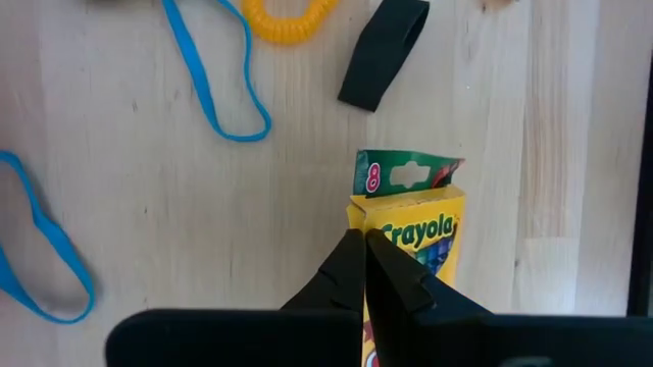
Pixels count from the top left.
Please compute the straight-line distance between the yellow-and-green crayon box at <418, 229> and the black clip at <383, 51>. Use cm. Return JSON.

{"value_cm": 8.1}

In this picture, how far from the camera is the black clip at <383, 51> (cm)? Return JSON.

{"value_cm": 14.7}

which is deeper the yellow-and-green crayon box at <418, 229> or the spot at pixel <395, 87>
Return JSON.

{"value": "spot at pixel <395, 87>"}

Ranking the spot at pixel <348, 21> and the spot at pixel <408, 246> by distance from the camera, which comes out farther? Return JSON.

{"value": "spot at pixel <348, 21>"}

